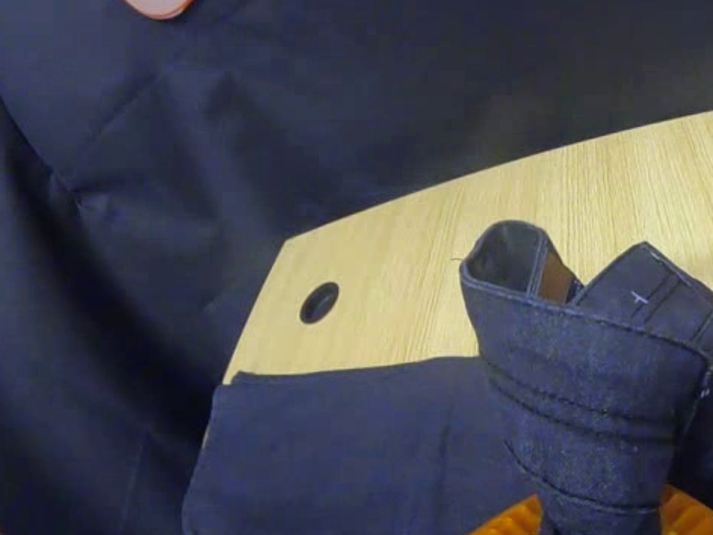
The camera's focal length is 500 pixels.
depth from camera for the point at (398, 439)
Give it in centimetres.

30.9 centimetres

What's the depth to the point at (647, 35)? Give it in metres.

0.304 metres

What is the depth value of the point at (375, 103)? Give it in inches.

19.6 inches

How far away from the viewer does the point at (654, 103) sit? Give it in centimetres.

35.4 centimetres

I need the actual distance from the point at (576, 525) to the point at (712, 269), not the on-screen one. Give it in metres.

0.243 metres

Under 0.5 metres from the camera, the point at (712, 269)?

Yes

